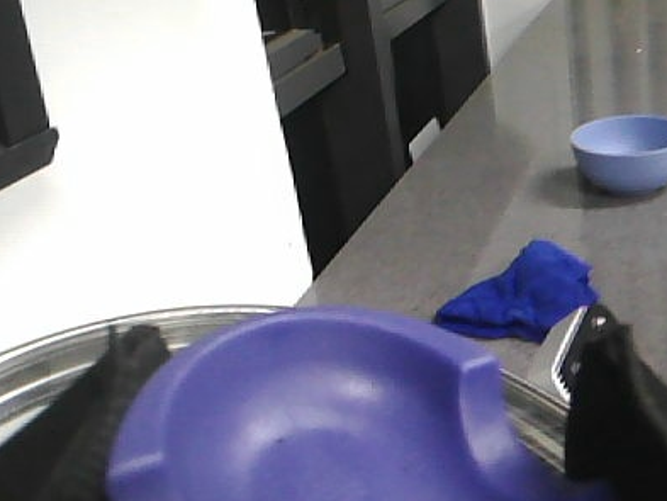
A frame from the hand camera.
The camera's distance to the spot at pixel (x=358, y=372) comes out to 0.105m.
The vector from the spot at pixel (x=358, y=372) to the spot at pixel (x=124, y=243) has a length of 0.591m.
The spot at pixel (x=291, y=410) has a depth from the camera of 0.101m.
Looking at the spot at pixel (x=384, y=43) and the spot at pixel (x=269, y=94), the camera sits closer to the spot at pixel (x=269, y=94).
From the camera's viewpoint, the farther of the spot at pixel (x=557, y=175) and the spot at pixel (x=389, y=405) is the spot at pixel (x=557, y=175).
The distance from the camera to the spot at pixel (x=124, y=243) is 0.671m.
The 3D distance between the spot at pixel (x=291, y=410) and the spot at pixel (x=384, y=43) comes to 1.699m.
